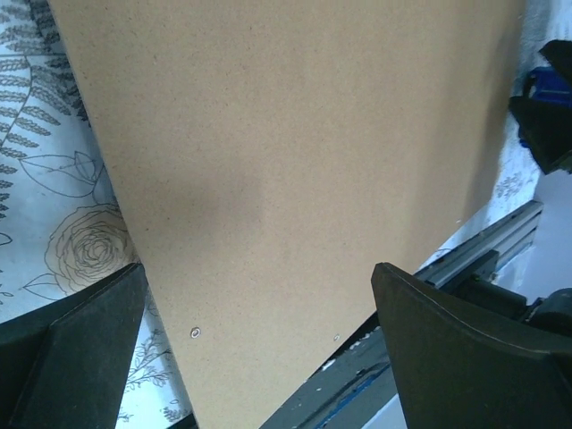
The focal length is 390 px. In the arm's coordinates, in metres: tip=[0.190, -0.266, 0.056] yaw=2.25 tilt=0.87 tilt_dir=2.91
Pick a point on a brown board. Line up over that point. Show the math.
Brown board: at (297, 118)
Going straight down, the gripper lands at: (201, 233)
Gap right in the image ≈ 0.060 m
Gap up in the image ≈ 0.046 m
Image right, in the arm's axes = (cos(yaw), sin(yaw)) = (cos(2.25), sin(2.25)) = (-0.628, 0.778)
Image up, in the arm's axes = (-sin(yaw), cos(yaw)) = (-0.778, -0.628)
Move = gap right · image right + gap up · image up = 0.060 · (-0.628, 0.778) + 0.046 · (-0.778, -0.628) = (-0.073, 0.018) m
New position = tip + move = (0.190, -0.266) + (-0.073, 0.018) = (0.117, -0.248) m
Length of the move = √((-0.073)² + 0.018²) = 0.075 m
Lined up to begin with (within 0.02 m)? 0.075 ≥ 0.02, so no
